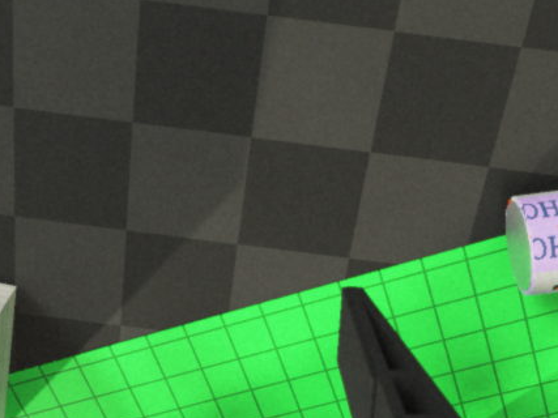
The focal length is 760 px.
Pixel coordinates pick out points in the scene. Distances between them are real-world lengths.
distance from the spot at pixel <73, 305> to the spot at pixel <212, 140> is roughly 5.4 cm
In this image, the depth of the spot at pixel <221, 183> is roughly 16.9 cm.
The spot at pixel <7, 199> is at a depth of 17.1 cm.
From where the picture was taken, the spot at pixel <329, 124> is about 16.4 cm away.
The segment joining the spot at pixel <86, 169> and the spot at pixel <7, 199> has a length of 2.0 cm.
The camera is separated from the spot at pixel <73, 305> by 18.1 cm.
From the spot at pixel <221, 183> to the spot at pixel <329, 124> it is 2.7 cm.
